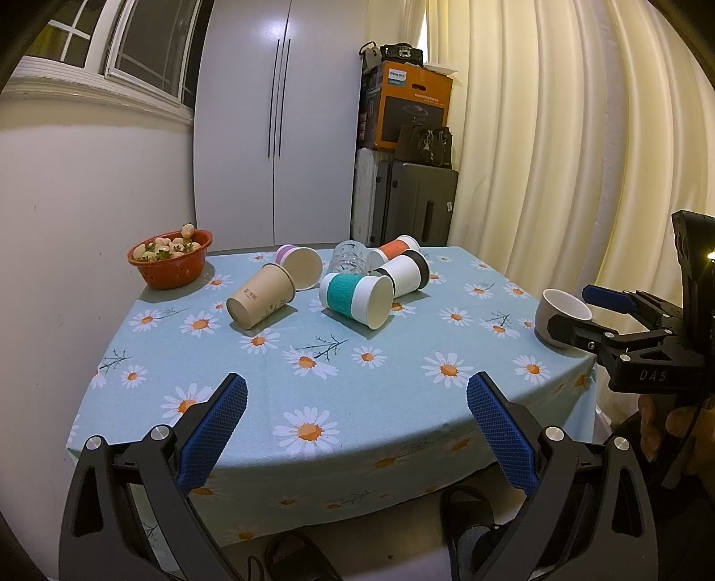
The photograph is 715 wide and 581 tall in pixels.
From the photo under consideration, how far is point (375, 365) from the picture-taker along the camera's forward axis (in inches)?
12.78

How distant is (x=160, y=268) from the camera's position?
15.03 inches

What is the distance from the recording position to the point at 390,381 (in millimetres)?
301

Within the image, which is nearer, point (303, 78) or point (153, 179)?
point (153, 179)

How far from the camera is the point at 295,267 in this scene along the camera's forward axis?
447 millimetres

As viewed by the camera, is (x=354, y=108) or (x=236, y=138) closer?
(x=236, y=138)

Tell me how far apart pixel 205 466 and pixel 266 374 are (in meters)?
0.235

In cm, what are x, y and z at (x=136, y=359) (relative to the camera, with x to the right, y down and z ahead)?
(-29.3, 8.1, 27.1)

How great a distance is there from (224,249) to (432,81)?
1632 millimetres

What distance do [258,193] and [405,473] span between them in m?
1.632

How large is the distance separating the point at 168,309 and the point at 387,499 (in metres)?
0.456

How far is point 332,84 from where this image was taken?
1.286 m

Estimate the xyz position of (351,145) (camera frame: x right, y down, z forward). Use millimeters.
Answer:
(-42, -951, 1528)

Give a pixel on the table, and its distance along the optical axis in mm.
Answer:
[402, 384], 300 mm

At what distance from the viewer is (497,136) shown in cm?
100.4

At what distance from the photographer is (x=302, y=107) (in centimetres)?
131.6

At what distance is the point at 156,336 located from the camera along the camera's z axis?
0.317 meters
